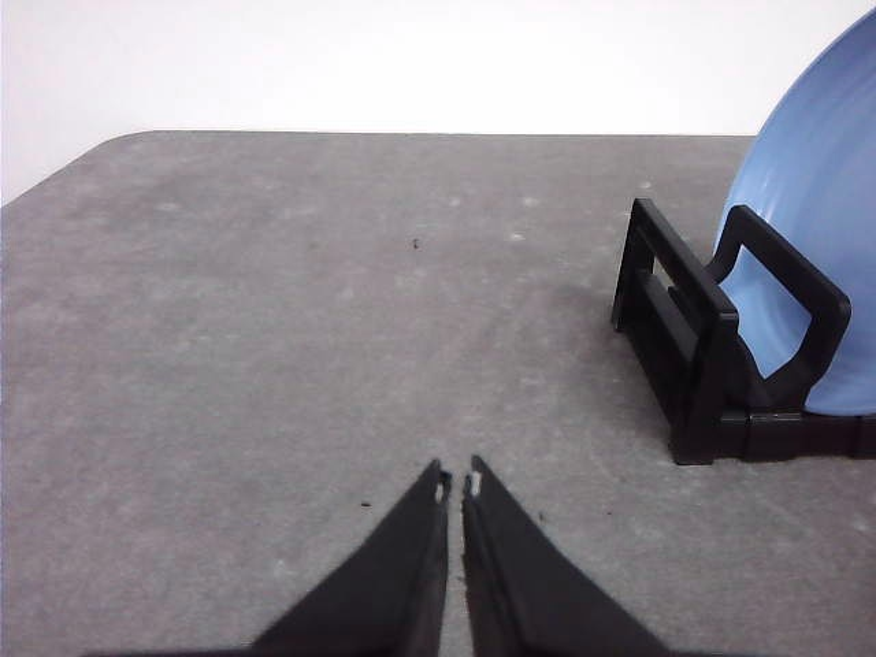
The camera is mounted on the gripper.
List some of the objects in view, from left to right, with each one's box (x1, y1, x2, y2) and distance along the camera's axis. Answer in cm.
- black dish rack: [612, 198, 876, 464], 31.6 cm
- blue plate: [723, 10, 876, 415], 34.2 cm

